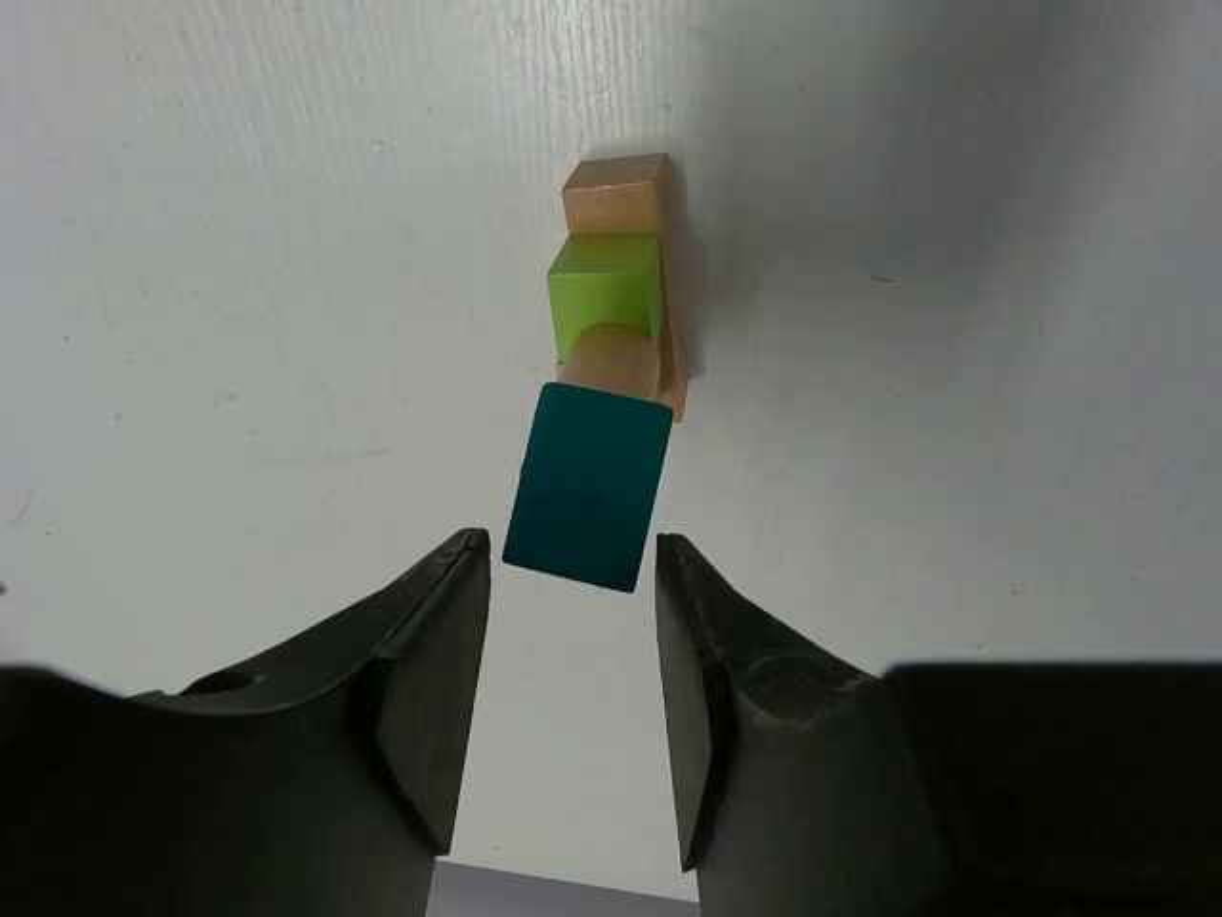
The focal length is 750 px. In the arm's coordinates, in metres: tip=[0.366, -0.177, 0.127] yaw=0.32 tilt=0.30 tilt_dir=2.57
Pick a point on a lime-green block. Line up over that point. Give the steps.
Lime-green block: at (604, 289)
Spot straight below the gripper: (569, 549)
Gap right in the picture ≈ -0.006 m (measured parallel to the ground, though from here the point appears right of the landing spot)
Gap up in the picture ≈ 0.027 m
Picture right, in the arm's axes = (cos(yaw), sin(yaw)) = (cos(0.32), sin(0.32)) = (0.949, 0.315)
Picture up, in the arm's axes = (-sin(yaw), cos(yaw)) = (-0.315, 0.949)
Move = gap right × picture right + gap up × picture up = -0.006 × (0.949, 0.315) + 0.027 × (-0.315, 0.949) = (-0.014, 0.024) m
New position = tip + move = (0.366, -0.177) + (-0.014, 0.024) = (0.352, -0.153) m
Length of the move = √((-0.014)² + 0.024²) = 0.028 m
Lined up to begin with (within 0.02 m)? 0.028 ≥ 0.02, so no
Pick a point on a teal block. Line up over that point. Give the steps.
Teal block: at (589, 490)
Spot straight below the gripper: (569, 549)
Gap right in the picture ≈ 0.004 m
Gap up in the picture ≈ 0.015 m
Picture right, in the arm's axes = (cos(yaw), sin(yaw)) = (cos(0.32), sin(0.32)) = (0.949, 0.315)
Picture up, in the arm's axes = (-sin(yaw), cos(yaw)) = (-0.315, 0.949)
Move = gap right × picture right + gap up × picture up = 0.004 × (0.949, 0.315) + 0.015 × (-0.315, 0.949) = (-0.001, 0.015) m
New position = tip + move = (0.366, -0.177) + (-0.001, 0.015) = (0.365, -0.162) m
Length of the move = √((-0.001)² + 0.015²) = 0.015 m
Lined up to begin with (within 0.02 m)? 0.015 < 0.02, so yes
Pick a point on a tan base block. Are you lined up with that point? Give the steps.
Tan base block: at (617, 193)
Spot straight below the gripper: (569, 549)
Gap right in the picture ≈ -0.007 m (measured parallel to the ground, though from here the point appears right of the landing spot)
Gap up in the picture ≈ 0.042 m
Picture right, in the arm's axes = (cos(yaw), sin(yaw)) = (cos(0.32), sin(0.32)) = (0.949, 0.315)
Picture up, in the arm's axes = (-sin(yaw), cos(yaw)) = (-0.315, 0.949)
Move = gap right × picture right + gap up × picture up = -0.007 × (0.949, 0.315) + 0.042 × (-0.315, 0.949) = (-0.020, 0.038) m
New position = tip + move = (0.366, -0.177) + (-0.020, 0.038) = (0.346, -0.139) m
Length of the move = √((-0.020)² + 0.038²) = 0.043 m
Lined up (within 0.02 m)? 0.043 ≥ 0.02, so no
